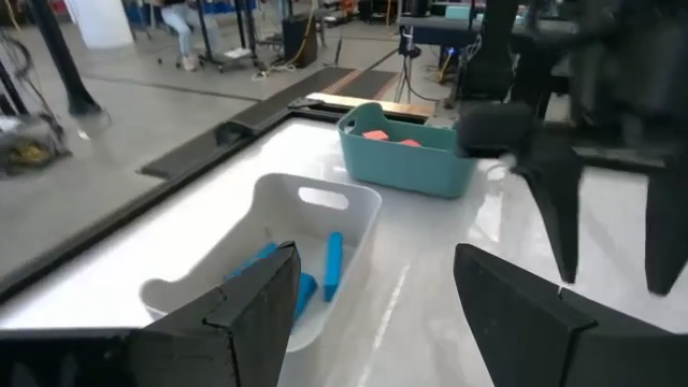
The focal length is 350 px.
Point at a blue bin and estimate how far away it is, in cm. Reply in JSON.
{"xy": [426, 170], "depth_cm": 47.2}
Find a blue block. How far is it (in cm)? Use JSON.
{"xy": [333, 259], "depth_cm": 35.9}
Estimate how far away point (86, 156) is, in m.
2.41
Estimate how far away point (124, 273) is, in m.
0.38
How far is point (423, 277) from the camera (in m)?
0.38
